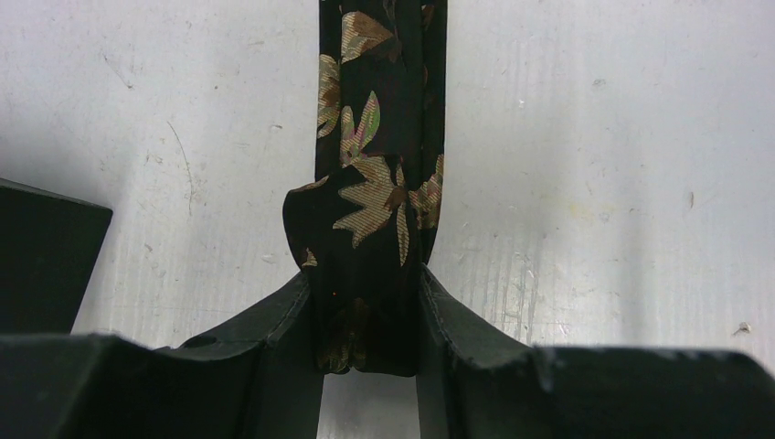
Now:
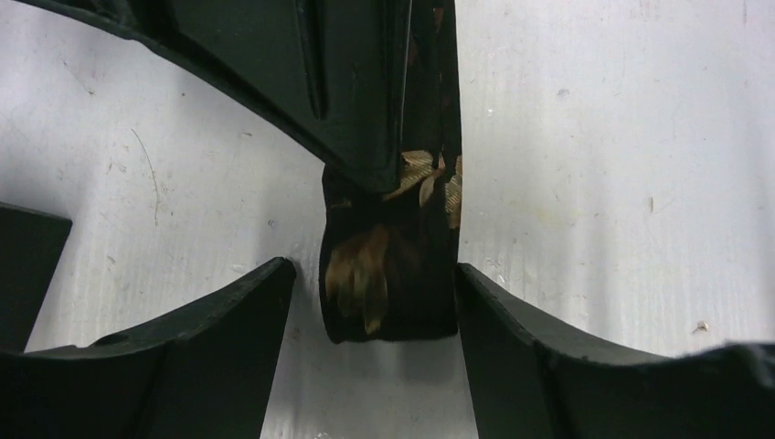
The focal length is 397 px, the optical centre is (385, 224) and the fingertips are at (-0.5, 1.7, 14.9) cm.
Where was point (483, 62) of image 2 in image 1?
[515, 52]
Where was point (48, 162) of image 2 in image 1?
[91, 154]
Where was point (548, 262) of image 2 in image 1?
[580, 257]
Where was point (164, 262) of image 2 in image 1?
[197, 251]
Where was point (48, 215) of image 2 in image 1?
[92, 205]
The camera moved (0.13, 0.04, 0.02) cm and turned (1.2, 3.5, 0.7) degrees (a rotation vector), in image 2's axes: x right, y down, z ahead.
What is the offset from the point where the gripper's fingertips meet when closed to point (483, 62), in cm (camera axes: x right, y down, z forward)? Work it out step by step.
Match in image 1: (515, 52)
Lens distortion: small
With the camera's turn undone = (515, 52) rotated by (-1.2, -3.5, -0.7) degrees = (486, 63)
Parallax in x = 486 - 483 = 3 px, too small to triangulate
Depth by eye: about 16.6 cm
Right of the camera = (x - centre x) * depth / focal length = (483 - 385) * 16.6 / 397 = 4.1 cm
Down from the camera = (y - centre y) * depth / focal length = (62 - 224) * 16.6 / 397 = -6.8 cm
Offset = (right, down, depth) - fingertips = (4.1, -6.8, 16.6) - (-0.5, 1.7, 14.9) = (4.6, -8.5, 1.7) cm
Between the fingers? no
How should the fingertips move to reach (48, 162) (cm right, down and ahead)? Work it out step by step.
Match in image 1: (91, 154)
Lens distortion: small
With the camera's turn undone = (91, 154) rotated by (-1.2, -3.5, -0.7) degrees = (52, 163)
Parallax in x = 52 - 48 = 4 px, too small to triangulate
Depth by eye: about 15.9 cm
Right of the camera: about -13.7 cm
Down from the camera: about -2.5 cm
Offset = (right, down, depth) - fingertips = (-13.7, -2.5, 15.9) - (-0.5, 1.7, 14.9) = (-13.2, -4.2, 1.0) cm
Between the fingers? no
